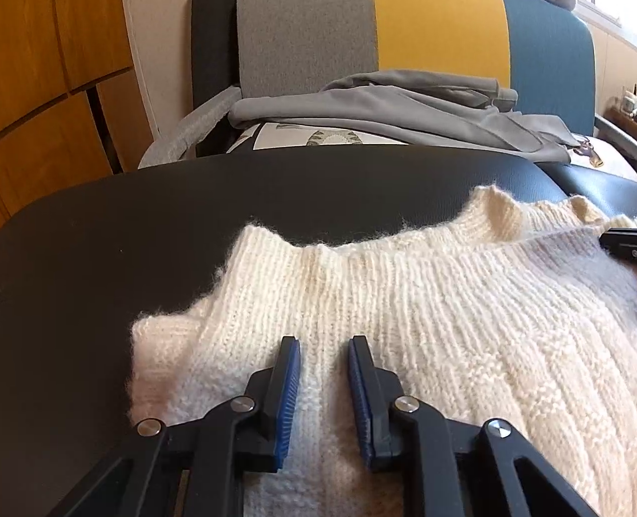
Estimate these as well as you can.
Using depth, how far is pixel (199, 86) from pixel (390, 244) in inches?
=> 37.8
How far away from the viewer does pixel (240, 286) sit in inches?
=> 5.4
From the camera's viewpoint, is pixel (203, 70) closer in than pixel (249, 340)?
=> No
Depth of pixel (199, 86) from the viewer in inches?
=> 32.4
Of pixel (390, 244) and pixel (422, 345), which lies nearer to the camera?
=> pixel (422, 345)
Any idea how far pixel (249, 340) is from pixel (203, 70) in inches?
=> 38.9
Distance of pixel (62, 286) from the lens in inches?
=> 7.9
